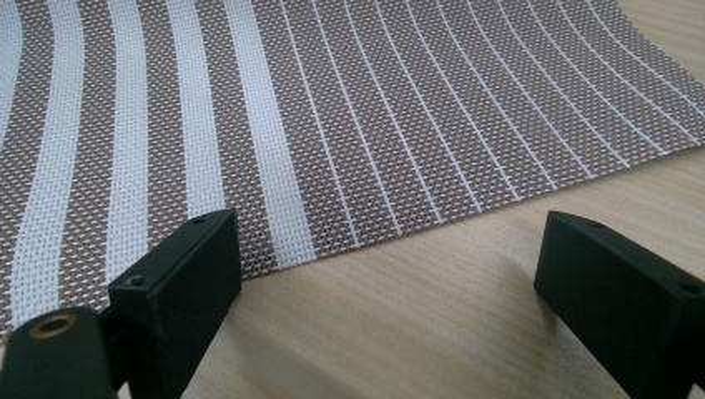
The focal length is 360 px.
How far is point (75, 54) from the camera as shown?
0.476 feet

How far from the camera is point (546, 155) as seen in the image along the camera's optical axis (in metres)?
0.122

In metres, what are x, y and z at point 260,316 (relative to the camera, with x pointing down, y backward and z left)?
(0.032, -0.097, 0.025)

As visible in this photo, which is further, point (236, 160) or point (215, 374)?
point (236, 160)

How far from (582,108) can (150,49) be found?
17.1 centimetres

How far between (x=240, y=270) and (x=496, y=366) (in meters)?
0.071

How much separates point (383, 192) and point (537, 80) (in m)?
0.079

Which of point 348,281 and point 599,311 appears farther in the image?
point 348,281

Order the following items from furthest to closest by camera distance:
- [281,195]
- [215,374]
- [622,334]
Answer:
[281,195]
[215,374]
[622,334]

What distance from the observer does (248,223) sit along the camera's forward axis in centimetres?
11.0

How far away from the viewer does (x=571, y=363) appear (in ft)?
0.298

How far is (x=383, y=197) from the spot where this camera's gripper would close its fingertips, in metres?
0.008

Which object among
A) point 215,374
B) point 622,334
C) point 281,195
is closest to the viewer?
point 622,334

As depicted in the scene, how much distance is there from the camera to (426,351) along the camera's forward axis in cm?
9.2

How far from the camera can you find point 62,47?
5.80 inches

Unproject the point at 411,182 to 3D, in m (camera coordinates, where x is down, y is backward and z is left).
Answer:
(-0.006, -0.117, -0.019)

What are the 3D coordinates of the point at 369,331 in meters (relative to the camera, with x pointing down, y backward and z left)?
(0.035, -0.095, -0.005)

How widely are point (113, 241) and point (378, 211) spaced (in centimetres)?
7.9

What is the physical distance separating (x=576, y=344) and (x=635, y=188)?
2.26 inches

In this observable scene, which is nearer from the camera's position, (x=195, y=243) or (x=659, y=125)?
(x=195, y=243)

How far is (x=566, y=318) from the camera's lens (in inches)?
3.15

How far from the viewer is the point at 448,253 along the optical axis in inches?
4.15

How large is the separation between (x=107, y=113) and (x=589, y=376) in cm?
17.2

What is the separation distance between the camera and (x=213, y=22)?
156mm

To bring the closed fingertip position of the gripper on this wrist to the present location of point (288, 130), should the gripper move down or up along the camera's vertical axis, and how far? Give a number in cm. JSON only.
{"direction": "up", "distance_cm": 3.1}

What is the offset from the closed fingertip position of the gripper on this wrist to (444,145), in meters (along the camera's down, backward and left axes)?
(-0.025, -0.012, -0.023)

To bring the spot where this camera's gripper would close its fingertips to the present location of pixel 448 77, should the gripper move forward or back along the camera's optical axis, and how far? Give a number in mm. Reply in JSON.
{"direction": "forward", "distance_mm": 27}
